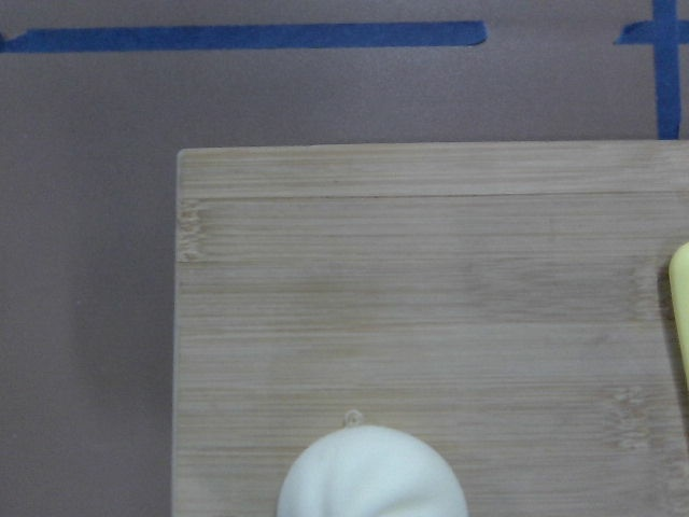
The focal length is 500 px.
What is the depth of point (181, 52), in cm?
19.9
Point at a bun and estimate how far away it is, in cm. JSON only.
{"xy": [371, 475], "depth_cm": 15.0}
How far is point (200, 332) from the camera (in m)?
0.177
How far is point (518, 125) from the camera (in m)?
0.195
